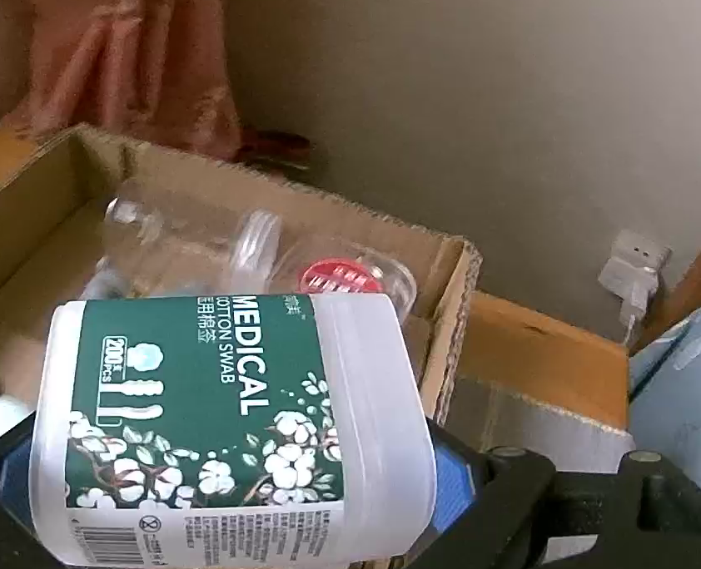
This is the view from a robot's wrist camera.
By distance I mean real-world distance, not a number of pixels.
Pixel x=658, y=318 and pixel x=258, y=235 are 67.1 centimetres apart.
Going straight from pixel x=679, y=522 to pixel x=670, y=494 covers 0.6 centimetres.
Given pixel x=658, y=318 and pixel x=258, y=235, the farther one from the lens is pixel x=658, y=318.
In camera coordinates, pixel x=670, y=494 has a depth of 8.1 centimetres.
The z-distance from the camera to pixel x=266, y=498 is 10.3 centimetres.
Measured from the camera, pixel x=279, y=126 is 96.8 centimetres away.
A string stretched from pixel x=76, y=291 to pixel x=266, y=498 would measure 26.4 centimetres.
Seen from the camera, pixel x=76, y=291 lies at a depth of 32.6 centimetres.
